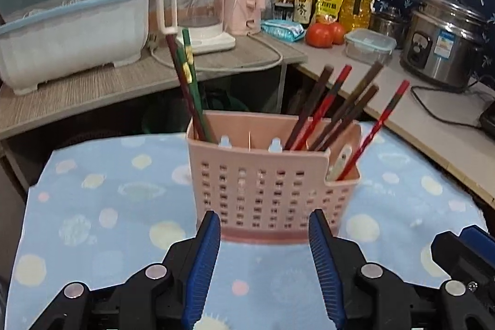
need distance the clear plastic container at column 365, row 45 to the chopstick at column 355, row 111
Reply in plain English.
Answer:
Somewhere around 60.9 cm.
